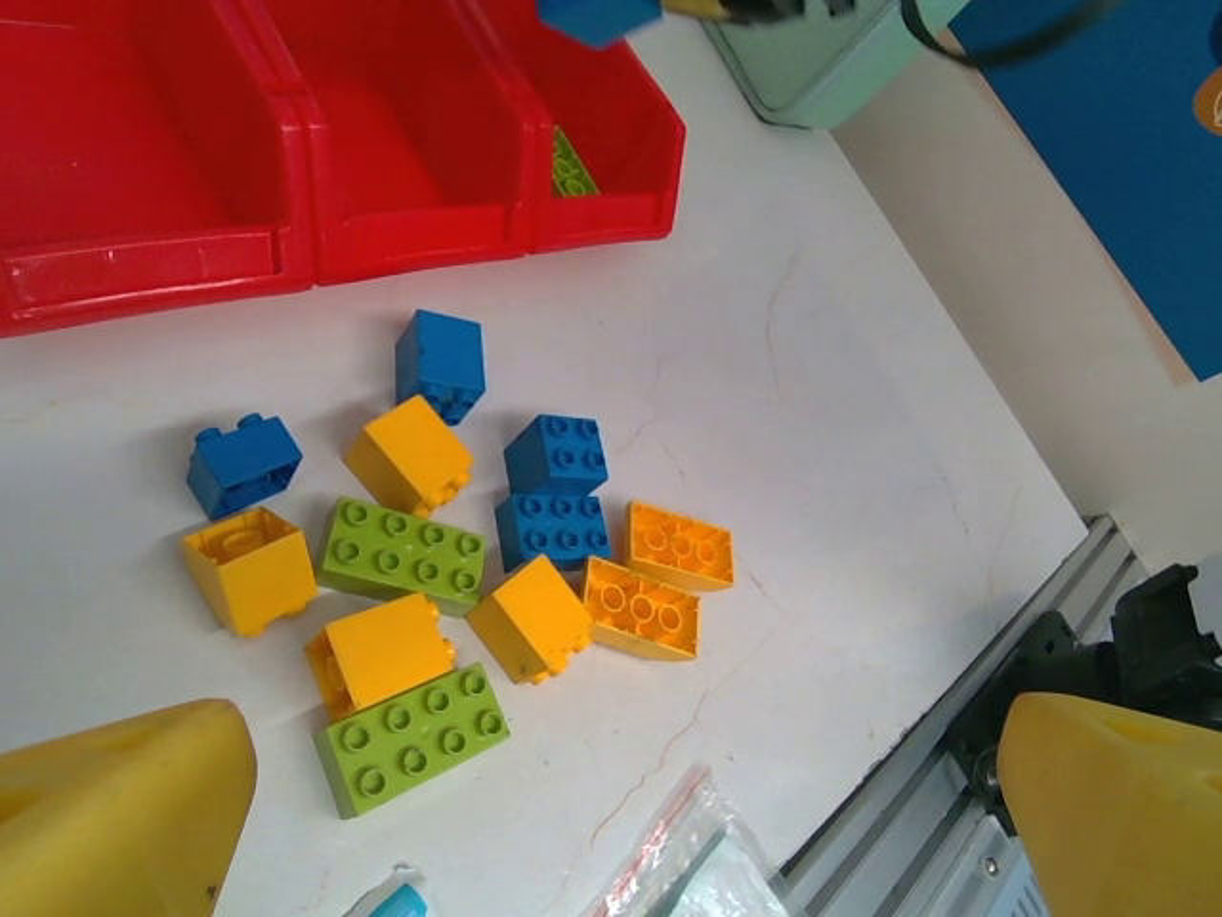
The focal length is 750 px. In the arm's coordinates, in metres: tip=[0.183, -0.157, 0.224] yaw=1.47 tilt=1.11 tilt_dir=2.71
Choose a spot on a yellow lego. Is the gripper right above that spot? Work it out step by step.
Yellow lego: pixel (249, 562)
Going straight down, the gripper lands at: (274, 855)
Offset right in the picture ≈ -0.033 m
Offset up in the picture ≈ 0.086 m
Picture right, in the arm's axes = (cos(yaw), sin(yaw)) = (cos(1.47), sin(1.47)) = (0.101, 0.995)
Picture up, in the arm's axes = (-sin(yaw), cos(yaw)) = (-0.995, 0.101)
Move = offset right · picture right + offset up · picture up = -0.033 · (0.101, 0.995) + 0.086 · (-0.995, 0.101) = (-0.089, -0.024) m
New position = tip + move = (0.183, -0.157) + (-0.089, -0.024) = (0.094, -0.181) m
Length of the move = √((-0.089)² + (-0.024)²) = 0.092 m
Lined up (within 0.02 m)? 0.092 ≥ 0.02, so no
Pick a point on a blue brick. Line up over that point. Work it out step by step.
Blue brick: pixel (249, 463)
Going straight down, the gripper lands at: (274, 855)
Offset right in the picture ≈ -0.042 m
Offset up in the picture ≈ 0.121 m
Picture right, in the arm's axes = (cos(yaw), sin(yaw)) = (cos(1.47), sin(1.47)) = (0.101, 0.995)
Picture up, in the arm's axes = (-sin(yaw), cos(yaw)) = (-0.995, 0.101)
Move = offset right · picture right + offset up · picture up = -0.042 · (0.101, 0.995) + 0.121 · (-0.995, 0.101) = (-0.125, -0.030) m
New position = tip + move = (0.183, -0.157) + (-0.125, -0.030) = (0.058, -0.187) m
Length of the move = √((-0.125)² + (-0.030)²) = 0.129 m
Already lined up (within 0.02 m)? 0.129 ≥ 0.02, so no
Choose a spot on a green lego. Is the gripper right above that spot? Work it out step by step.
Green lego: pixel (379, 753)
Going straight down, the gripper lands at: (274, 855)
Offset right in the picture ≈ 0.024 m
Offset up in the picture ≈ 0.032 m
Picture right, in the arm's axes = (cos(yaw), sin(yaw)) = (cos(1.47), sin(1.47)) = (0.101, 0.995)
Picture up, in the arm's axes = (-sin(yaw), cos(yaw)) = (-0.995, 0.101)
Move = offset right · picture right + offset up · picture up = 0.024 · (0.101, 0.995) + 0.032 · (-0.995, 0.101) = (-0.029, 0.027) m
New position = tip + move = (0.183, -0.157) + (-0.029, 0.027) = (0.154, -0.130) m
Length of the move = √((-0.029)² + 0.027²) = 0.040 m
Lined up (within 0.02 m)? 0.040 ≥ 0.02, so no
